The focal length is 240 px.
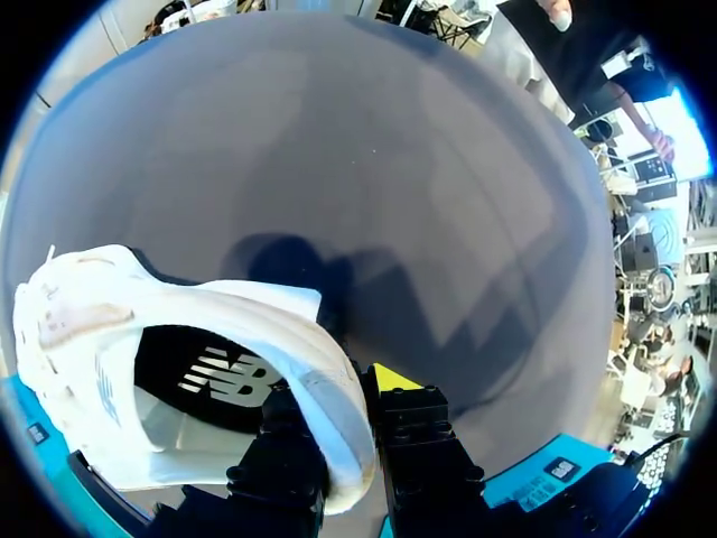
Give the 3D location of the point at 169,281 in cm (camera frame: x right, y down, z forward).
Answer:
(-13.6, 0.5, 13.4)

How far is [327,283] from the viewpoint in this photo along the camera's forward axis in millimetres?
160

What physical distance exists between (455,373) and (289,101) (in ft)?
0.909

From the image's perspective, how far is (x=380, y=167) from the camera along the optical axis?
17.4 cm

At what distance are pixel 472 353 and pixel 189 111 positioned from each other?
1.123 feet

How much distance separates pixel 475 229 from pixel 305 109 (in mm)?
183

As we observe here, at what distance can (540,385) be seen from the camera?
0.211 meters

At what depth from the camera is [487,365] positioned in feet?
0.618

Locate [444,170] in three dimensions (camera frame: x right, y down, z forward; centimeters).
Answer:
(7.9, -9.3, 18.7)

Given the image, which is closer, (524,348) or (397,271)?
(397,271)

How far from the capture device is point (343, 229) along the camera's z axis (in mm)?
165

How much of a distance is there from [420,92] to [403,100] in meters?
0.031

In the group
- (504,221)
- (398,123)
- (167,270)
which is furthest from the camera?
(504,221)

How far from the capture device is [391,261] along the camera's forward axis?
0.171m

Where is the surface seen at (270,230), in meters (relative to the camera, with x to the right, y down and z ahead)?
(-0.059, -0.030, 0.153)

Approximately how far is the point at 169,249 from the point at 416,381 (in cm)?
21.5

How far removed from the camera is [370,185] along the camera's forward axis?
171 mm

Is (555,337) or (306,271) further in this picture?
(555,337)

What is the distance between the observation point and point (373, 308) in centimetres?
16.6

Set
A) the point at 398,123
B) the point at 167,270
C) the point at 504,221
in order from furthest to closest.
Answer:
the point at 504,221
the point at 398,123
the point at 167,270

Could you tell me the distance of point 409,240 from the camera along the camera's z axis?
0.175 meters

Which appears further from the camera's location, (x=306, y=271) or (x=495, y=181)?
(x=495, y=181)

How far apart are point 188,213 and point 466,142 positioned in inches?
10.26
